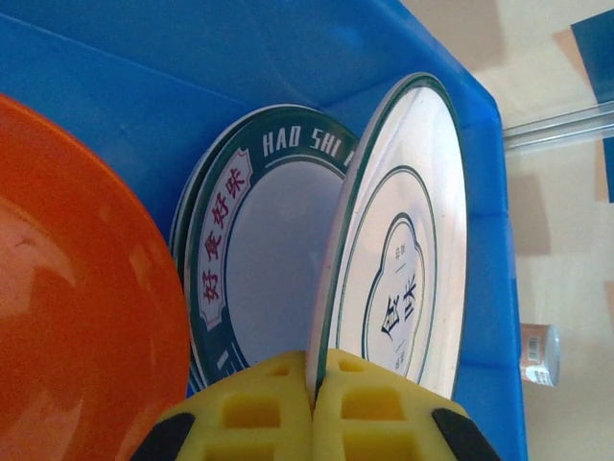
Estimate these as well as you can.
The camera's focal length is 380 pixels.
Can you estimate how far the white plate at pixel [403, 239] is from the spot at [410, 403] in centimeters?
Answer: About 9.1cm.
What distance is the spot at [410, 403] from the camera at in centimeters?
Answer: I'd estimate 6.5cm.
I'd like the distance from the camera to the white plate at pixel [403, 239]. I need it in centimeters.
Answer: 15.0cm.
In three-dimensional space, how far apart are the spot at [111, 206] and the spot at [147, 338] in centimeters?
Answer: Approximately 4.3cm.
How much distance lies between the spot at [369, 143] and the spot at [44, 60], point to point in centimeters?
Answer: 12.6cm
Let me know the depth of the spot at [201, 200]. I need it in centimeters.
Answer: The spot at [201, 200] sits about 14.5cm away.
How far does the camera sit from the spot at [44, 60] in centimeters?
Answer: The depth is 13.6cm.
